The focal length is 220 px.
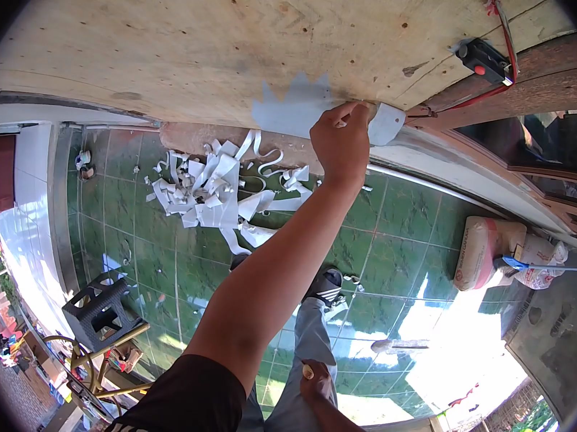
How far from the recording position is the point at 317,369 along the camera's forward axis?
486 millimetres

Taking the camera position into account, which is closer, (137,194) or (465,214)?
(465,214)

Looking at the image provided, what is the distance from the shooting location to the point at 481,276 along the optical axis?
786mm

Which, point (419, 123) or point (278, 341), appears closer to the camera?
point (419, 123)

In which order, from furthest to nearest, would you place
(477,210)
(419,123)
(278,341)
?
(278,341)
(477,210)
(419,123)

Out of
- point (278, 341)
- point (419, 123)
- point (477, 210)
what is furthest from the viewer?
point (278, 341)

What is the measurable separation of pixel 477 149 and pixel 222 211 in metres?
0.907

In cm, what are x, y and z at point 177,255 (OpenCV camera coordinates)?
(-57.0, 20.2, 103.3)

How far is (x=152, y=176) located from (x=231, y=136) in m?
0.471

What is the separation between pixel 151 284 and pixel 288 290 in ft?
3.978

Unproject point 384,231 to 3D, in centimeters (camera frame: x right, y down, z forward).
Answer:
(42.8, 7.1, 93.0)

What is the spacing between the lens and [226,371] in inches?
7.15

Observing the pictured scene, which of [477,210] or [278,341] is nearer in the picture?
[477,210]

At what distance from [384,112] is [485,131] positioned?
1.032m

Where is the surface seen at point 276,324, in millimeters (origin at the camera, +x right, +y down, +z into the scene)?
(-16, 137, 256)

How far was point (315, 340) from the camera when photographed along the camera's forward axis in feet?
2.352

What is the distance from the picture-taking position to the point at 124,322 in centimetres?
100.7

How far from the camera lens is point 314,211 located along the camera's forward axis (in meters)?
0.265

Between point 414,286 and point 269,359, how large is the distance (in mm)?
938

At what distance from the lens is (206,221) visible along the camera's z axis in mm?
944

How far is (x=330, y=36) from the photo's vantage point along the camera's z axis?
14.9 centimetres

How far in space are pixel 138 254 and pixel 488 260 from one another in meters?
1.919

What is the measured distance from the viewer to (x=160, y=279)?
107.4 cm
